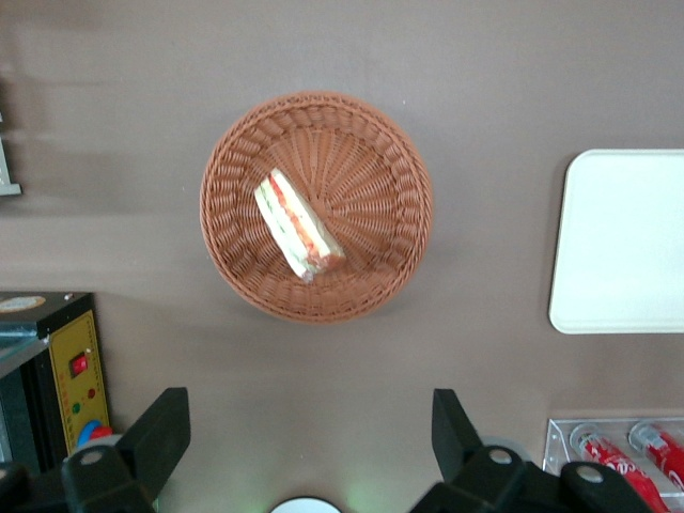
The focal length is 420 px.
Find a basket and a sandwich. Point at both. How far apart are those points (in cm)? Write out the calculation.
Basket: pixel (395, 160), depth ≈ 53.1 cm
Sandwich: pixel (297, 224), depth ≈ 48.9 cm
Difference across the image ≈ 14.8 cm
Depth difference = 53.1 - 48.9 = 4.2 cm
Total distance = √(difference across the image² + depth difference²) = √(14.8² + 4.2²) = 15.4 cm
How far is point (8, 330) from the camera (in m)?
0.478
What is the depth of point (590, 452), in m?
0.610
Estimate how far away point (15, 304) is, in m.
0.541
